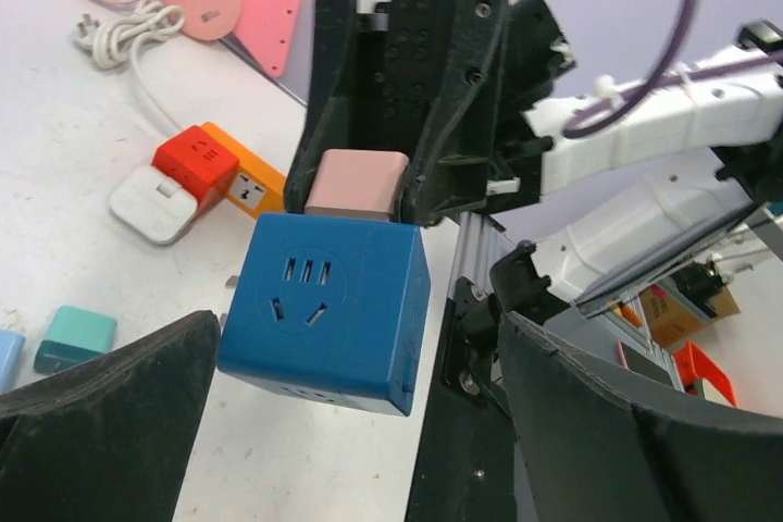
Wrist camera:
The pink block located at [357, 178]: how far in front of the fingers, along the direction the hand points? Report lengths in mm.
70

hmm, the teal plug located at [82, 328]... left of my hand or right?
left

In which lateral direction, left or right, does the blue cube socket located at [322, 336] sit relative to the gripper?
left

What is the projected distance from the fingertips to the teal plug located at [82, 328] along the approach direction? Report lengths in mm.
93

